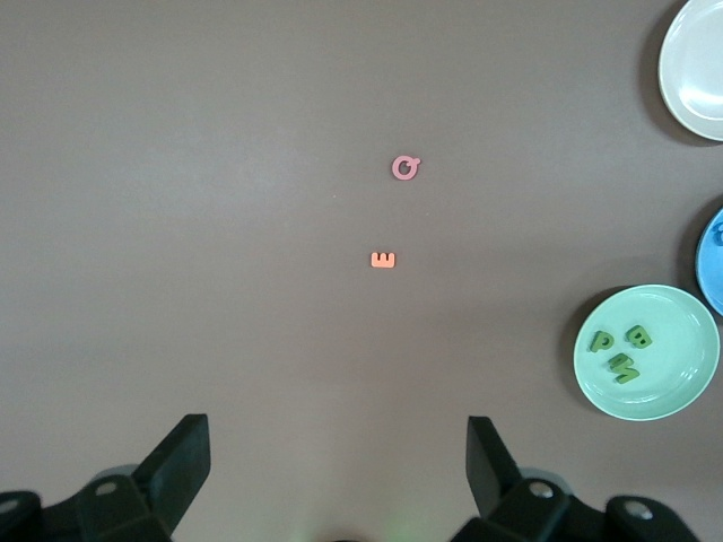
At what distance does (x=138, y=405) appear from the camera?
670 mm

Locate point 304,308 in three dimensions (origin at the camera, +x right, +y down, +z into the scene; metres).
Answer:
(-0.088, 0.048, 0.636)

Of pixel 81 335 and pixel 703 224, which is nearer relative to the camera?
pixel 703 224

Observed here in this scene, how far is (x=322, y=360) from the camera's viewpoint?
2.127 ft

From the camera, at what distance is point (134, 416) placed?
67.3cm

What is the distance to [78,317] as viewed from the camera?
2.132 ft

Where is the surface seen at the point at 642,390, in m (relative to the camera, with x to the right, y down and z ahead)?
(0.404, 0.167, 0.633)

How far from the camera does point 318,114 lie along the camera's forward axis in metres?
0.591

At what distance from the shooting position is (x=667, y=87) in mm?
558

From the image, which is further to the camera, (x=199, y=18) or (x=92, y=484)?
(x=199, y=18)

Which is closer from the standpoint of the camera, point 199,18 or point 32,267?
point 199,18

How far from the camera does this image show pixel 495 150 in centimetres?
59.1

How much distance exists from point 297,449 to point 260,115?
0.495 metres

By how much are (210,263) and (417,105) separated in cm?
36.3

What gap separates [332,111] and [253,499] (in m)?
0.601

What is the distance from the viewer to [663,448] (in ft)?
2.141

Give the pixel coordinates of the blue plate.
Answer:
[714,261]

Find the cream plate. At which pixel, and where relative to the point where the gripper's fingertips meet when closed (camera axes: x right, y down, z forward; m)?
[690, 71], offset (0.430, -0.325, 0.396)

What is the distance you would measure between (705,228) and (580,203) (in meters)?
0.165
